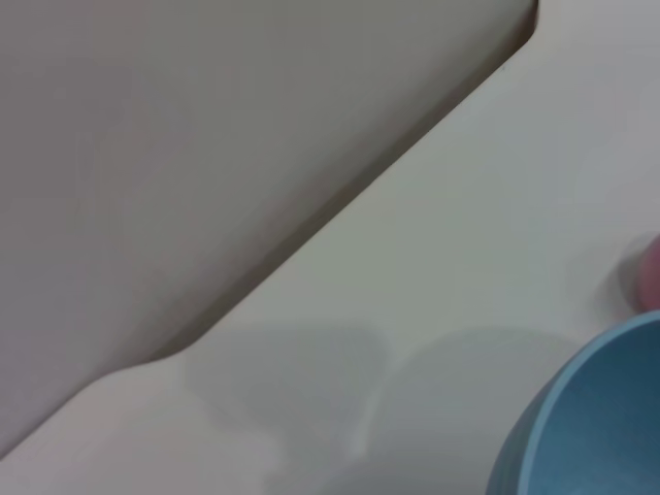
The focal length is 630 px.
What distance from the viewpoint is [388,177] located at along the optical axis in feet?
1.27

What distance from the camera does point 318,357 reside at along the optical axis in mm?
335

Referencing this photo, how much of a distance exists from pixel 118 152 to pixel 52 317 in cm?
9.1

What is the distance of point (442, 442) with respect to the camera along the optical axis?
30.7 cm

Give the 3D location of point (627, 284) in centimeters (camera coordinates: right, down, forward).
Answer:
(16.2, 1.8, 33.7)

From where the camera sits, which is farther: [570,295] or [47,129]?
[570,295]

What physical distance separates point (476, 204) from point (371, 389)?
128mm

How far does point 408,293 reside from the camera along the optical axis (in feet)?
1.14

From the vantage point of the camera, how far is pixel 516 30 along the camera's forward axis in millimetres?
463

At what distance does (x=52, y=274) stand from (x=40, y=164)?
61 mm

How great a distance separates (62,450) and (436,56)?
31.6 centimetres

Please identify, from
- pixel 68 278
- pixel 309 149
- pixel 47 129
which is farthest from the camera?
pixel 309 149

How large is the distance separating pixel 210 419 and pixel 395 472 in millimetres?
97

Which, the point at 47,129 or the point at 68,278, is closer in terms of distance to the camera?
the point at 47,129

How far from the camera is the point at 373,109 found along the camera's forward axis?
1.272 ft

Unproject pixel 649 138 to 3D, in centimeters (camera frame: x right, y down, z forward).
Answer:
(19.6, -6.7, 38.2)

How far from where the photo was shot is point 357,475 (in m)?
0.30

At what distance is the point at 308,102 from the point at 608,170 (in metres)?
0.18

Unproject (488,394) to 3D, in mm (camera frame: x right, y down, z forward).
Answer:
(83, 72, 316)

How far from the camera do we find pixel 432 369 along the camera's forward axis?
0.33 metres

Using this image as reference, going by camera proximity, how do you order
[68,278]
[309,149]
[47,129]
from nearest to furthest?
[47,129]
[68,278]
[309,149]

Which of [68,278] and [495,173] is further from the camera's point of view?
[495,173]

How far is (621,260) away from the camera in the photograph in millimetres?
345
